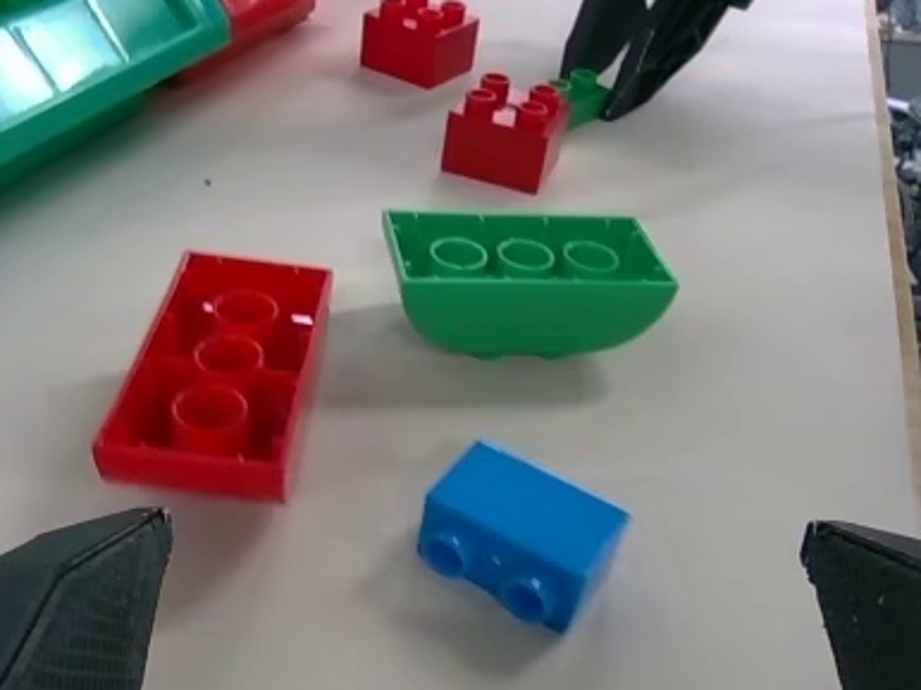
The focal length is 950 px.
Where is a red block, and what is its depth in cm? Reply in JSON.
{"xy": [421, 44], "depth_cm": 32.8}
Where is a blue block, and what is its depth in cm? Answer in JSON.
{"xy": [507, 526], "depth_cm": 15.9}
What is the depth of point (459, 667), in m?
0.156
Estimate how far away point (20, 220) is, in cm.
24.3
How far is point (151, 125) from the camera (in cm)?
29.2
